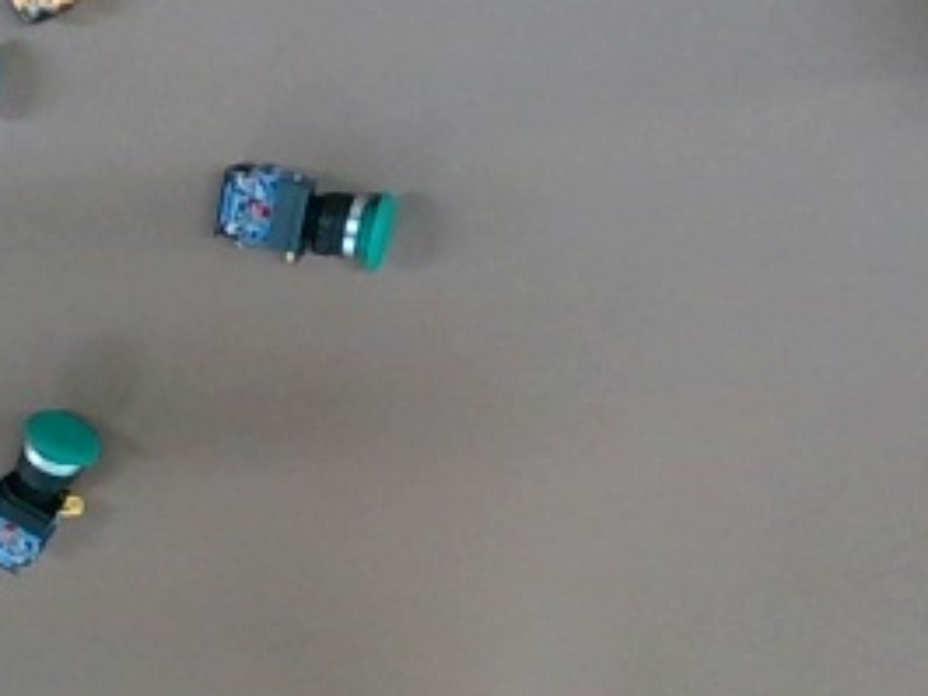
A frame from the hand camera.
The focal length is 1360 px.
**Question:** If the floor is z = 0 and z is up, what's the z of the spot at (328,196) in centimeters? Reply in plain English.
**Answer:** Measured up from the floor, the spot at (328,196) is at 1.9 centimeters.

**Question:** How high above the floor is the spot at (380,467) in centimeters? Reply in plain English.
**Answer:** The spot at (380,467) is 0.0 centimeters above the floor.

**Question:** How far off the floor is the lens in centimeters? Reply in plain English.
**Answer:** The lens's height over the floor is 63.7 centimeters.

